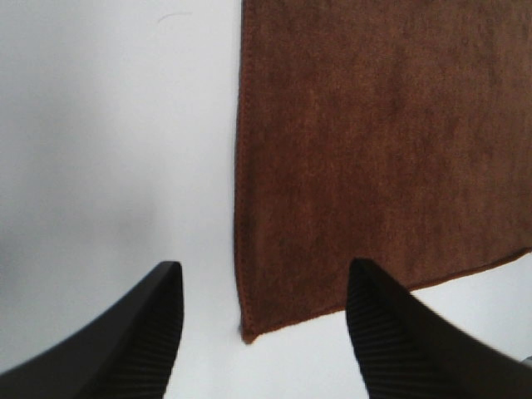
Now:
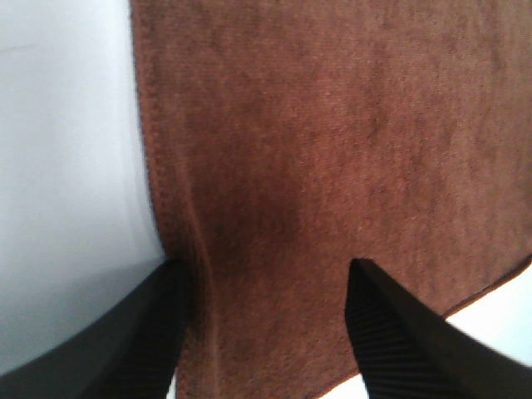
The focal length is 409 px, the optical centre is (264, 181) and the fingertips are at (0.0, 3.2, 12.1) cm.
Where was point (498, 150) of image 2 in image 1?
[494, 150]
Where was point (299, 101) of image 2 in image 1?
[341, 78]
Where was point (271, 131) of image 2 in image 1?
[321, 96]
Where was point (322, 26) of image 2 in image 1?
[360, 28]
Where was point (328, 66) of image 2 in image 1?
[362, 57]
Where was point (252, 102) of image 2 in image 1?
[310, 73]
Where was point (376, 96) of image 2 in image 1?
[396, 85]
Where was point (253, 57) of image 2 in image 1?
[313, 42]
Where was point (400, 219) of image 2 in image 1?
[412, 185]
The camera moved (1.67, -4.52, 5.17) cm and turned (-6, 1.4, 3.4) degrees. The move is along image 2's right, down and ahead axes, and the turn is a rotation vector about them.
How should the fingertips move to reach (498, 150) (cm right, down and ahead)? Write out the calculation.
Match in image 1: (494, 150)
Lens distortion: small
With the camera's turn undone = (494, 150) rotated by (6, -1.4, -3.4) degrees = (481, 94)
Shift in y = 94 − 150 = -56 px
Pixels from centre = 94 − 181 = -87 px
Depth = (focal length × move down − pixels from centre × move ahead) / shift = (409 × (-4.52) − (-87) × 5.17) / (-56) = (-1848.68 − (-449.79)) / (-56) = -1398.89 / (-56) = 25.0 cm
Right of the camera ≈ 14.1 cm
Down from the camera ≈ -1.8 cm
From the fingertips = (right, down, depth) − fingertips = (14.1, -1.8, 25.0) − (0.0, 3.2, 12.1) = (14.1, -5.0, 12.9) cm
Would closing now pinch that exact spot? no
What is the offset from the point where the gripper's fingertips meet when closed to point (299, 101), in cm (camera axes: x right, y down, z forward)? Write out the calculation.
Match in image 1: (341, 78)
Lens distortion: small
With the camera's turn undone = (341, 78) rotated by (6, -1.4, -3.4) degrees = (325, 27)
Shift in y = 27 − 101 = -74 px
Pixels from centre = 27 − 181 = -154 px
Depth = (focal length × move down − pixels from centre × move ahead) / shift = (409 × (-4.52) − (-154) × 5.17) / (-74) = (-1848.68 − (-796.18)) / (-74) = -1052.5 / (-74) = 14.2 cm
Right of the camera = (x − centre x) × depth / focal length = (299 − 264) × 14.2 / 409 = 1.2 cm
Down from the camera = (y − centre y) × depth / focal length = (101 − 181) × 14.2 / 409 = -2.8 cm
From the fingertips = (right, down, depth) − fingertips = (1.2, -2.8, 14.2) − (0.0, 3.2, 12.1) = (1.2, -6.0, 2.1) cm
Would closing now pinch that exact spot? no
